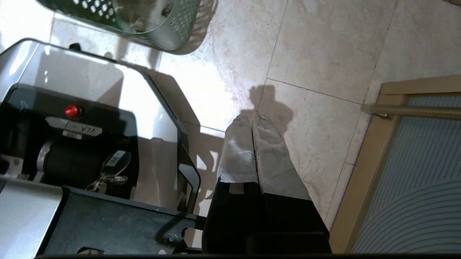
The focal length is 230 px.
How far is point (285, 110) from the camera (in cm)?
76.7
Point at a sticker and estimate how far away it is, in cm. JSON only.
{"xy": [69, 134], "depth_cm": 48.9}
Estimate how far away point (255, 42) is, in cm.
73.4
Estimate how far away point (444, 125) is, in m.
0.532
